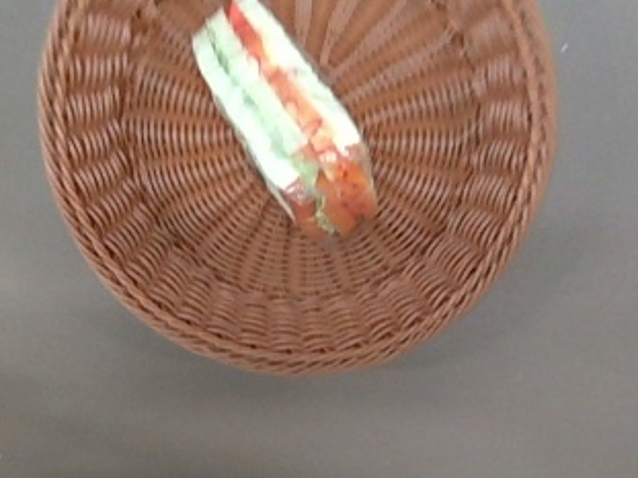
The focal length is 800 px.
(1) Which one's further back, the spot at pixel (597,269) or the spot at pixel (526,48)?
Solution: spot at pixel (597,269)
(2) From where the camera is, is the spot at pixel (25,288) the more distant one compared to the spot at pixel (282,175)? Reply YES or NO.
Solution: YES
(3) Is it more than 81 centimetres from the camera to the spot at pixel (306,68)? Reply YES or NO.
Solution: NO
